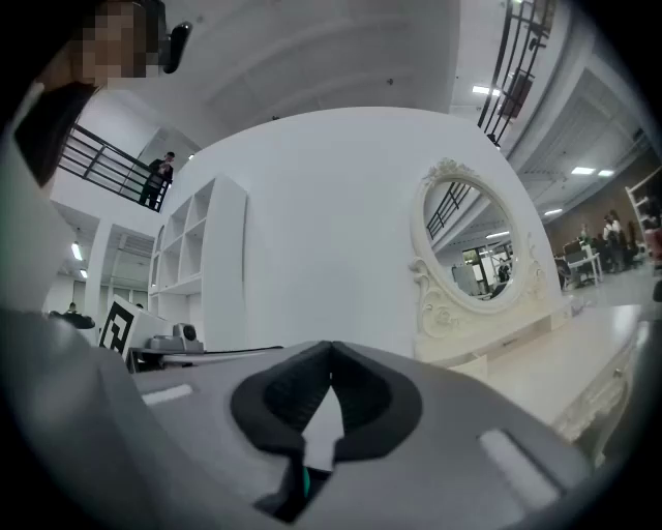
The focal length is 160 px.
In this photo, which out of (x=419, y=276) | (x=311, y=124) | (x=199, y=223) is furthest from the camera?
(x=311, y=124)

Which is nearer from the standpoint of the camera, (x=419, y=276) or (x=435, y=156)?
(x=419, y=276)

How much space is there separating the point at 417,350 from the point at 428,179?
0.718 metres

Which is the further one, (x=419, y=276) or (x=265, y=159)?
(x=265, y=159)

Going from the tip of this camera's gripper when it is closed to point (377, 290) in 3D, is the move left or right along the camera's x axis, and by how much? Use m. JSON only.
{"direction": "right", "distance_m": 0.192}

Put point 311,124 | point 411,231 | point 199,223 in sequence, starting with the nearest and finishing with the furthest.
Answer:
point 411,231 < point 199,223 < point 311,124

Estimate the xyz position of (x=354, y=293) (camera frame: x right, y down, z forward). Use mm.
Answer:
(94, 116, 646)

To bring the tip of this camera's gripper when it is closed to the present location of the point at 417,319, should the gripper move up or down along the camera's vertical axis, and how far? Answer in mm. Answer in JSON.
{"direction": "down", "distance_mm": 155}

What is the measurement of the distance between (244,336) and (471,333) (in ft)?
3.427

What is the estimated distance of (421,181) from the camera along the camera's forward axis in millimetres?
597

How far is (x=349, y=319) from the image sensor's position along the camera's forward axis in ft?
2.069

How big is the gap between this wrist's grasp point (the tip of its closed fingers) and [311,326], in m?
0.609

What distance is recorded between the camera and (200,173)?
55.94 inches

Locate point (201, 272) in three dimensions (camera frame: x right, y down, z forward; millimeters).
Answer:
(-631, 33, 622)

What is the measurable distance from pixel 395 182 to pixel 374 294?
0.551m

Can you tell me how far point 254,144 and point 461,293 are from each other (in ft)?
6.039

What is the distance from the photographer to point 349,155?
79.8 centimetres

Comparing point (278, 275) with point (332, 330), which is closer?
point (332, 330)

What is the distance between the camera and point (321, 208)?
77.4cm

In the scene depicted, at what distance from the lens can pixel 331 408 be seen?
1.832 ft

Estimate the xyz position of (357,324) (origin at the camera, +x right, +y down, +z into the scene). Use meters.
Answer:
(0.105, 0.242, 0.617)

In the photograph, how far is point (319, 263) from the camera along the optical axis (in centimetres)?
71.8

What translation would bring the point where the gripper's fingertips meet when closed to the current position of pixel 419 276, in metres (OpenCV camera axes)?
(0.338, -0.011, 0.438)

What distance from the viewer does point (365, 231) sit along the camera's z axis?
0.683 m

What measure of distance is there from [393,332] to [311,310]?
1.186 feet

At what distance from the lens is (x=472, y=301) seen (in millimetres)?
455

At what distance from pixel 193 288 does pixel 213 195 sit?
579 mm
